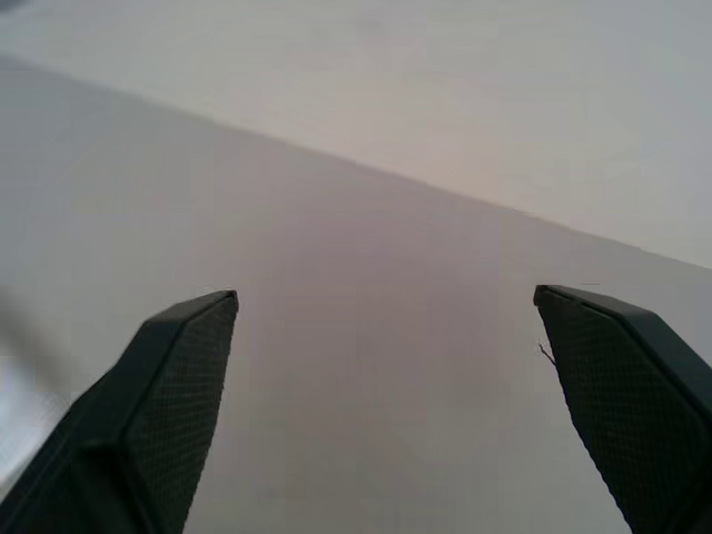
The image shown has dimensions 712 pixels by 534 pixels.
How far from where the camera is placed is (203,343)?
79mm

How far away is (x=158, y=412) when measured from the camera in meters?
0.06

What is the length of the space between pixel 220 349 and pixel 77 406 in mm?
32

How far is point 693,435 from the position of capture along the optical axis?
0.06 metres

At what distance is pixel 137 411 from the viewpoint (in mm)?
58

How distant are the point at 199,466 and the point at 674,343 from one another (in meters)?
0.08

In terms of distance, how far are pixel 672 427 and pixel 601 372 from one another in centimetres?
1.7

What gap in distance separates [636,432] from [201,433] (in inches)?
2.82

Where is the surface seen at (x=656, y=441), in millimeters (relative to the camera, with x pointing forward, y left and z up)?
(63, -45, -26)

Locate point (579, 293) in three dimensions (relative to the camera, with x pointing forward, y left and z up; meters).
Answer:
(0.089, -0.047, -0.006)

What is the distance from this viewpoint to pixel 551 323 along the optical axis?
97mm

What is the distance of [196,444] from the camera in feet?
0.24

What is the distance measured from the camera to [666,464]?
6.1 centimetres

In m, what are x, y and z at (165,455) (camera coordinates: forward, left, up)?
(0.063, 0.027, -0.028)

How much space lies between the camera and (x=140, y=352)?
6.7 cm

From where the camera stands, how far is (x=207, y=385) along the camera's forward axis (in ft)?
0.27
